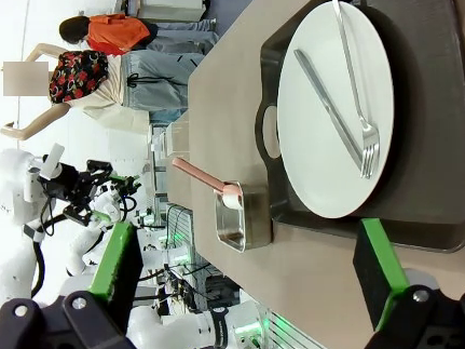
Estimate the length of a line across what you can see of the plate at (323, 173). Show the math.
Real span ≈ 23.1 cm
Edges: (336, 19), (336, 217)
Apparent span = 217 − 19 = 198 px
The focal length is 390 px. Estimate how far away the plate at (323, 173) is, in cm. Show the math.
Depth = focal length × real span ÷ apparent span = 390 × 23.1 ÷ 198 = 45.5 cm
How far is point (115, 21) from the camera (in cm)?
364.4
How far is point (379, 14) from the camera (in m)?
0.397
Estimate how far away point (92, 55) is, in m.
1.832
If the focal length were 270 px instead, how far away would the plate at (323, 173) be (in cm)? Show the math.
Depth = focal length × real span ÷ apparent span = 270 × 23.1 ÷ 198 = 31.5 cm
